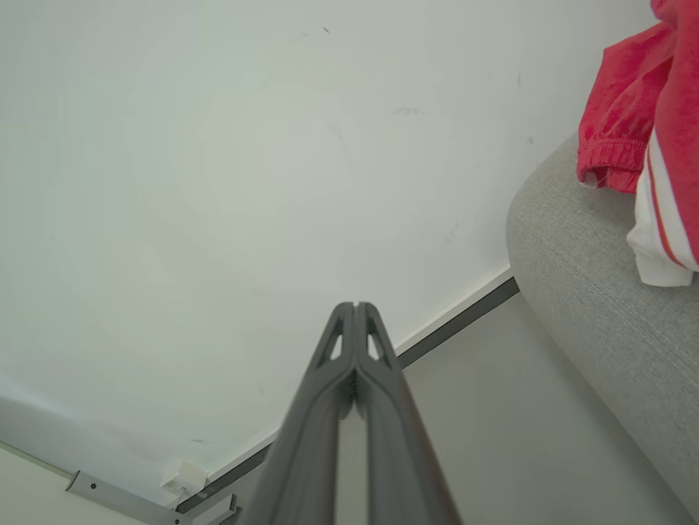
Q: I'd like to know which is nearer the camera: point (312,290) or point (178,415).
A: point (312,290)
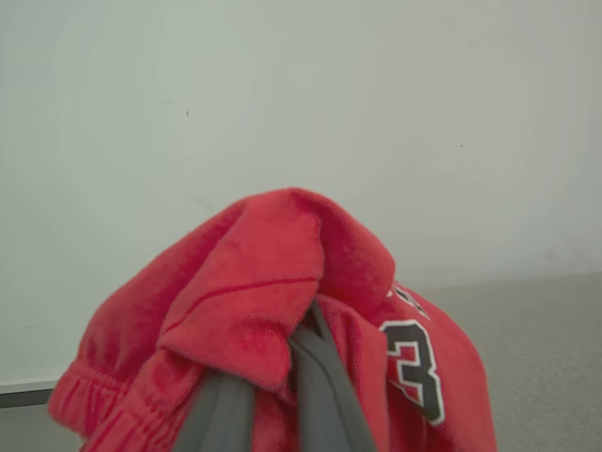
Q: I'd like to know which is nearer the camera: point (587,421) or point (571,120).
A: point (587,421)
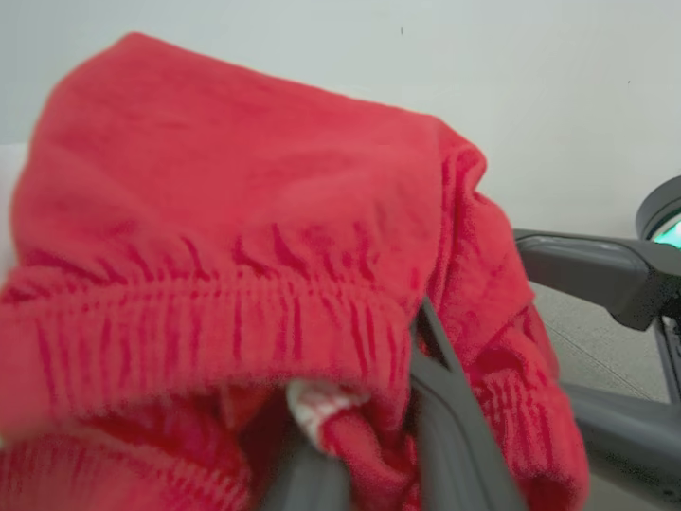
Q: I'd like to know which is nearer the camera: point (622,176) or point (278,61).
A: point (278,61)
